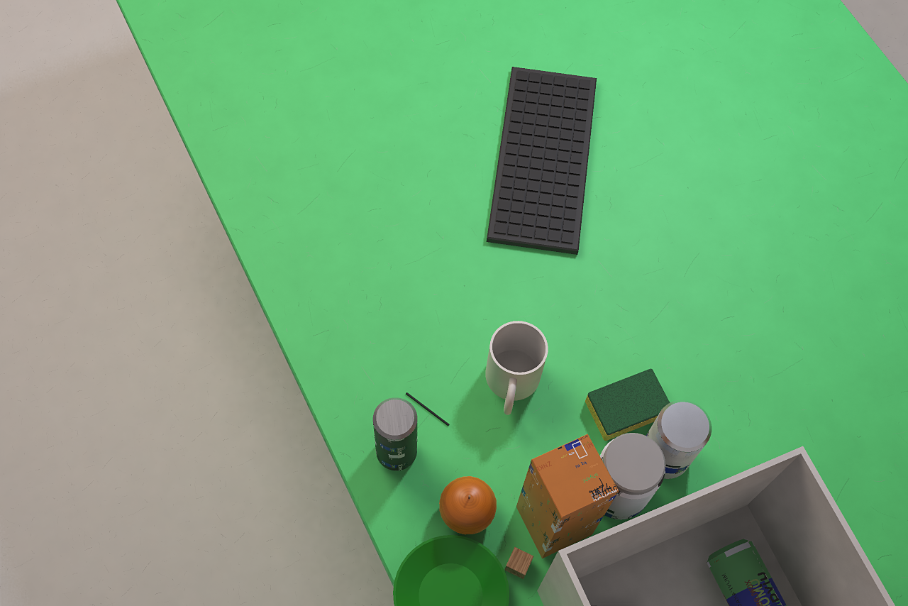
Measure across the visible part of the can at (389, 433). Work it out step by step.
True span ≈ 5.0 cm
Endpoints: (374, 433), (416, 433)
Span in pixels = 416 - 374 = 42 px
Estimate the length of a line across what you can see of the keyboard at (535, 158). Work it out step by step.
True span ≈ 12.8 cm
Endpoints: (500, 154), (587, 166)
Span in pixels = √((587 - 500)² + (166 - 154)²) = 88 px
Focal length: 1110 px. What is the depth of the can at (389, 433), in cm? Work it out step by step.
Depth = focal length · true span / span in pixels = 1110 · 5.0 / 42 = 132.1 cm
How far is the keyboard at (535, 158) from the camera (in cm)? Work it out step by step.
Depth = focal length · true span / span in pixels = 1110 · 12.8 / 88 = 161.5 cm
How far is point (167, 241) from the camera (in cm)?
228.2
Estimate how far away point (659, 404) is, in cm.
144.5
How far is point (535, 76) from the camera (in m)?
1.677
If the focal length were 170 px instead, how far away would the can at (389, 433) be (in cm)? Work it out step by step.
Depth = focal length · true span / span in pixels = 170 · 5.0 / 42 = 20.2 cm
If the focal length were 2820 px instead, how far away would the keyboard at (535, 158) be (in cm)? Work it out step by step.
Depth = focal length · true span / span in pixels = 2820 · 12.8 / 88 = 410.2 cm
